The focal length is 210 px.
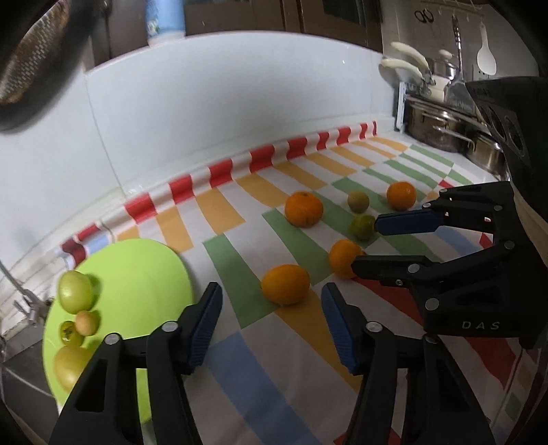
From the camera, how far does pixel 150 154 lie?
10.04 inches

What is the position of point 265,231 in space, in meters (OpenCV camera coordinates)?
(-0.007, -0.001, 0.235)

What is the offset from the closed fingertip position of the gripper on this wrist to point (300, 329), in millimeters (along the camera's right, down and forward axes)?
(22, 39, 17)

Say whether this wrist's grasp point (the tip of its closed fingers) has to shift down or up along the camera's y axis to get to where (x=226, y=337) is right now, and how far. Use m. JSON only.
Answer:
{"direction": "down", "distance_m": 0.047}

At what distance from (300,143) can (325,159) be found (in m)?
0.06

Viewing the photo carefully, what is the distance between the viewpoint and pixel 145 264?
0.20m

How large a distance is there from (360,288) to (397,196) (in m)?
0.13

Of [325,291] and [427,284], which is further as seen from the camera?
[325,291]

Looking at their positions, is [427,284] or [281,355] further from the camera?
[281,355]

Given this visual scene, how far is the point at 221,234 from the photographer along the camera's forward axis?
238 millimetres

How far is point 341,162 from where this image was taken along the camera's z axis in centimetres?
35.4

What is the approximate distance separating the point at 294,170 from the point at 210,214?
158 millimetres

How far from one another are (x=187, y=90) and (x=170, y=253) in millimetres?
226

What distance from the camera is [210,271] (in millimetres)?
199

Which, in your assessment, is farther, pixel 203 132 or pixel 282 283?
pixel 203 132

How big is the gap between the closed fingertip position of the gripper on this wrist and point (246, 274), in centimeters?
6.6

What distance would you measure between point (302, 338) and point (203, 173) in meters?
0.26

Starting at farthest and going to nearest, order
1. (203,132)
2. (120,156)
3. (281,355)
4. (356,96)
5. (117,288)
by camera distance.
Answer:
(356,96)
(203,132)
(120,156)
(117,288)
(281,355)

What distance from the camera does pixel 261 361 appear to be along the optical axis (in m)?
0.13

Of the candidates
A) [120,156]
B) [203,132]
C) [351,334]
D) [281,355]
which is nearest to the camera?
[351,334]

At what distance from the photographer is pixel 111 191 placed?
24.4cm

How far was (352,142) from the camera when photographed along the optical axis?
433 millimetres

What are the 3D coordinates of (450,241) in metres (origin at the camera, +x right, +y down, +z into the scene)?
(0.219, 0.011, 0.188)

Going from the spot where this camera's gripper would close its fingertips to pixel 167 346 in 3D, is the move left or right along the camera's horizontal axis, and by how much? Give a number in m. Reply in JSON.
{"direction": "left", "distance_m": 0.039}

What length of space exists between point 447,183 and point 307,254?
32.7cm

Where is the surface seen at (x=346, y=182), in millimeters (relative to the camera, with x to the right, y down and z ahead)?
(112, -75, 298)

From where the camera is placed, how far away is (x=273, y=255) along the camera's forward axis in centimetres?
20.7
